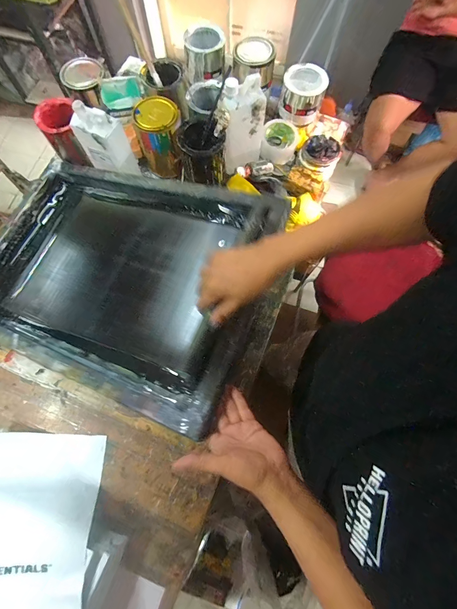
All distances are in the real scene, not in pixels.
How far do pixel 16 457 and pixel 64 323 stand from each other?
26.9 cm

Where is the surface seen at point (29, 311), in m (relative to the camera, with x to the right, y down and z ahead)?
(-0.444, 0.015, 0.632)

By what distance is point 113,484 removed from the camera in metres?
0.574

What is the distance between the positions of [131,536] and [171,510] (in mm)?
83

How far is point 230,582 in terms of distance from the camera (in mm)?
708

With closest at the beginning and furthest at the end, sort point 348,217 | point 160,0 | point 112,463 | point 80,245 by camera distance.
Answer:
point 348,217 < point 112,463 < point 80,245 < point 160,0

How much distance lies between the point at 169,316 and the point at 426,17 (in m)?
1.789

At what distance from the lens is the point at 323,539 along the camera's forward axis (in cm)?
33.0

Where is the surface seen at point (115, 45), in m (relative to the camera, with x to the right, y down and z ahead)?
(-0.664, -1.526, 1.668)

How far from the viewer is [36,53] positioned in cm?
153.1

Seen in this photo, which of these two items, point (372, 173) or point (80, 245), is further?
point (372, 173)

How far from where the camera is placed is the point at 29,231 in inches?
28.19

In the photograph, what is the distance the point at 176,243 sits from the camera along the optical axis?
1.989ft

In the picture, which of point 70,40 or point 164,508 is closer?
point 164,508

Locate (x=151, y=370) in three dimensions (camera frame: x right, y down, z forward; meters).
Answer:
(-0.139, 0.121, 0.514)

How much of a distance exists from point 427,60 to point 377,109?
0.381 m

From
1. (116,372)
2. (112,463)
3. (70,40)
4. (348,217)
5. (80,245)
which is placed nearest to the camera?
(348,217)

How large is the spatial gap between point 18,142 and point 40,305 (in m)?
2.241

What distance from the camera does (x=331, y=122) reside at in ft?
2.741

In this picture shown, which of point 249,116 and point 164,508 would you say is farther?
point 249,116

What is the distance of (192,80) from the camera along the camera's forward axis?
78.7 cm

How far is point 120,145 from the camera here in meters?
0.626

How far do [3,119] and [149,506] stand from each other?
8.544ft
